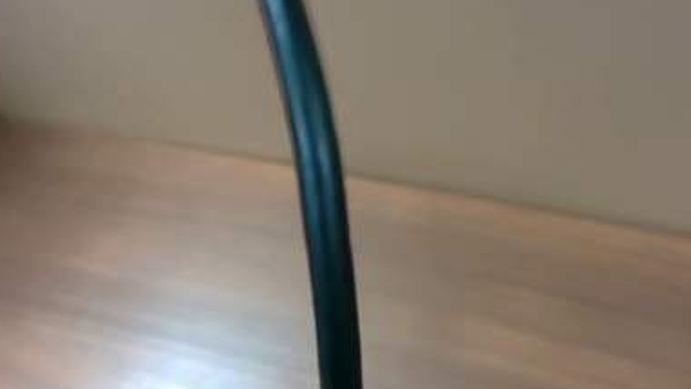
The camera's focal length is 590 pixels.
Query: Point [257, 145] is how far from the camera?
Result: 701 millimeters
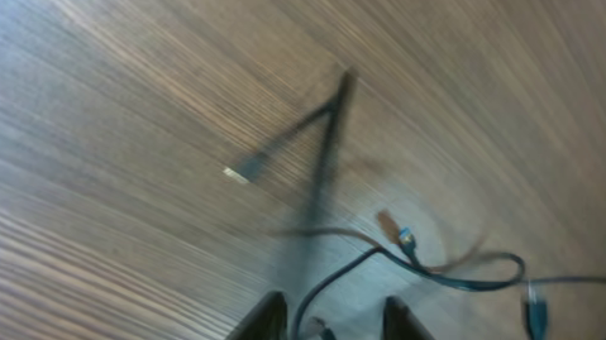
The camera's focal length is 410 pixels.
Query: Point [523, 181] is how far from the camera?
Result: 437 millimeters
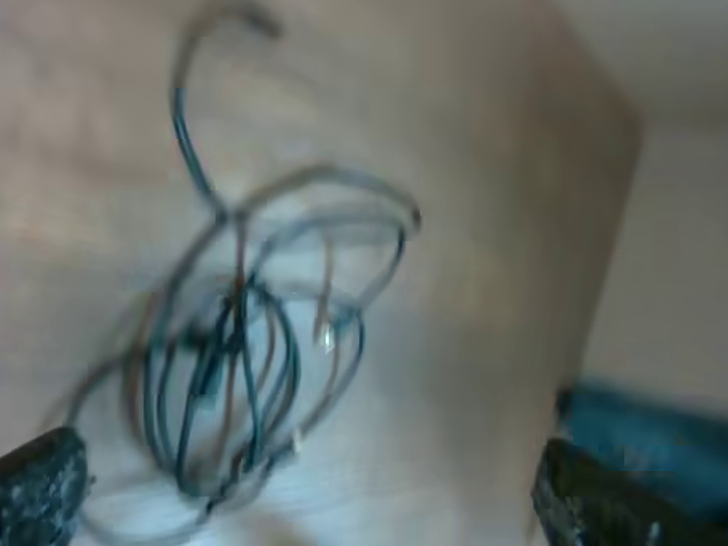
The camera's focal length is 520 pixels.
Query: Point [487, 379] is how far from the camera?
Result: 707 millimeters
